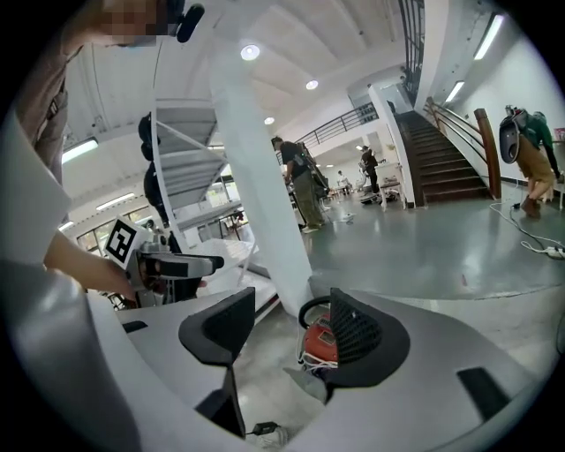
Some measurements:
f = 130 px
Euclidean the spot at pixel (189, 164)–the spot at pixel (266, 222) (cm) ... 76.5
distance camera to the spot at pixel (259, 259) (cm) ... 155.6
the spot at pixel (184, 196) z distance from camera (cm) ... 149.5
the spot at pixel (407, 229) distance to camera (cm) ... 112.1
